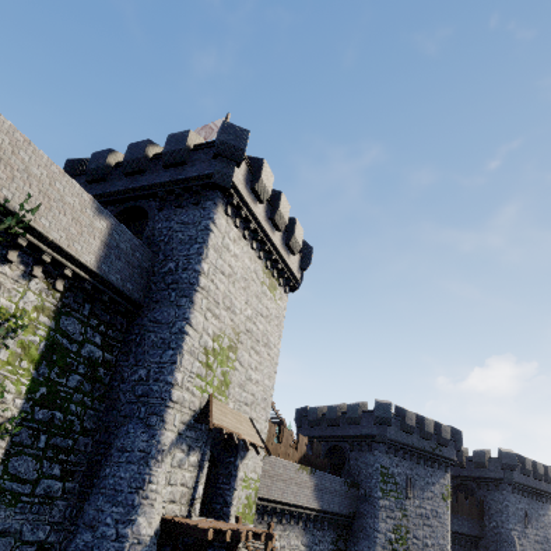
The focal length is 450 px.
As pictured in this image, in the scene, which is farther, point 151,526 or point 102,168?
point 102,168

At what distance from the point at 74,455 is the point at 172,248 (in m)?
9.48

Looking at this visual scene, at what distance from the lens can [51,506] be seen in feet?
47.3

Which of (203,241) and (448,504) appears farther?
(448,504)

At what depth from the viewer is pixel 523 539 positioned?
4496 cm

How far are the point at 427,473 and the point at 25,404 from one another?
35.3 metres

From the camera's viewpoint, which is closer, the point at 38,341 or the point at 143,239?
the point at 38,341

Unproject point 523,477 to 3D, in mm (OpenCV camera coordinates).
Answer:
(26109, 21620, 47292)

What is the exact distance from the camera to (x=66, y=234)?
1557cm

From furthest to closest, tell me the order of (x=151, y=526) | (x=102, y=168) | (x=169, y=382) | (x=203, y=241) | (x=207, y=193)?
(x=102, y=168)
(x=207, y=193)
(x=203, y=241)
(x=169, y=382)
(x=151, y=526)

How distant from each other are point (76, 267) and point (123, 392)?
520 cm

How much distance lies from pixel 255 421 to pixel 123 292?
32.7 ft

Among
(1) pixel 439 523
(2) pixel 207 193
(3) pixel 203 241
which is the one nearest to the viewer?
(3) pixel 203 241

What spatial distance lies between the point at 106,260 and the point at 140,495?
885 cm

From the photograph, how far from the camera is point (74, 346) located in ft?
52.6

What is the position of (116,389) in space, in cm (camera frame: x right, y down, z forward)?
(-647, 464, 1730)

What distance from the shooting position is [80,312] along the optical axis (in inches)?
647

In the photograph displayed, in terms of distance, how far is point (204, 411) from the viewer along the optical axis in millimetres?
17983

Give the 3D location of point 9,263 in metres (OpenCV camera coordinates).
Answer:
(-8.60, -0.34, 13.93)

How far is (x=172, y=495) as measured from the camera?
52.5 feet

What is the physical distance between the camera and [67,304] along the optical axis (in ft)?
52.3

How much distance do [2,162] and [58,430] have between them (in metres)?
9.05

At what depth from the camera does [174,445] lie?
16324 millimetres
